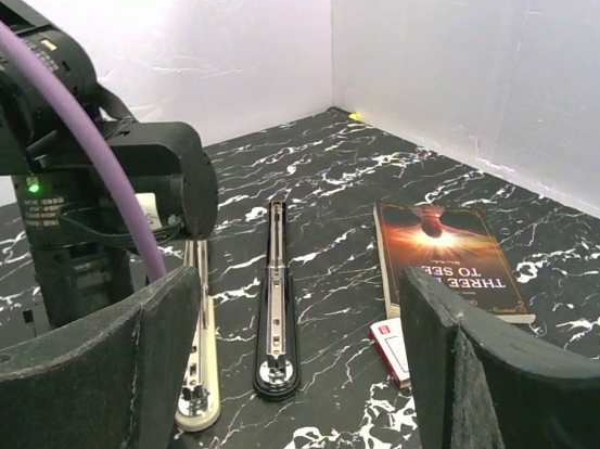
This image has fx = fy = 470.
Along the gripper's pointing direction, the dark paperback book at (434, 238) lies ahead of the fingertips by 266 millimeters.
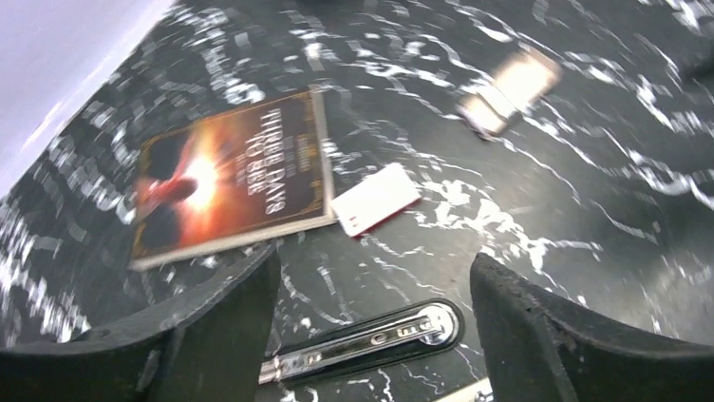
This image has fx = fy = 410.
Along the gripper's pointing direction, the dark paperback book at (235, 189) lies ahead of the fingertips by 183 millimeters.
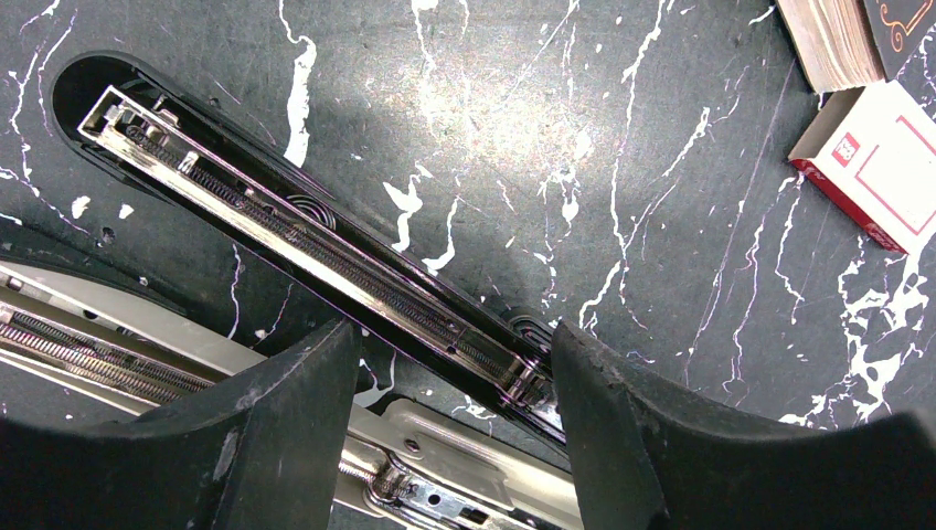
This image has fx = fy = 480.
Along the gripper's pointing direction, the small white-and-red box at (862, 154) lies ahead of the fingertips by 59 millimeters.
